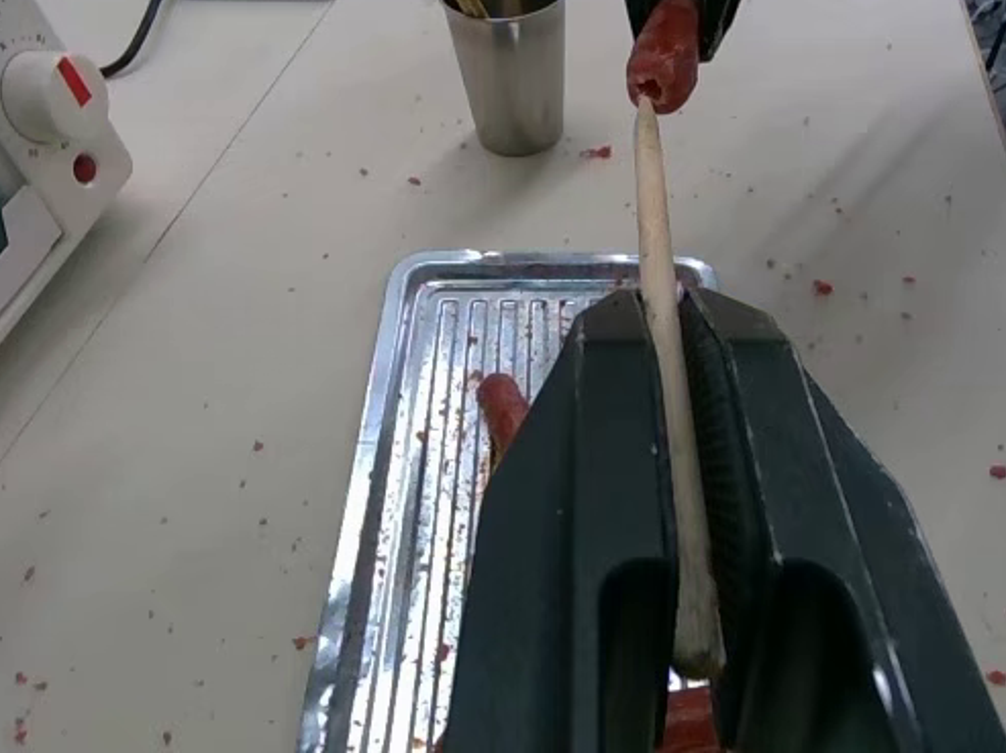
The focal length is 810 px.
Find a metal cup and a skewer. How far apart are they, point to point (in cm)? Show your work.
Metal cup: at (513, 49), depth ≈ 36.1 cm
Skewer: at (656, 223), depth ≈ 11.1 cm
Offset in the image plane ≈ 10.3 cm
Depth offset = 36.1 - 11.1 = 25.0 cm
Total distance = √(offset in the image plane² + depth offset²) = √(10.3² + 25.0²) = 27.0 cm
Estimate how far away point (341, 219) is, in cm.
37.8
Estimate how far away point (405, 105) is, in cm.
44.3
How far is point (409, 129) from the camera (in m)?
0.427
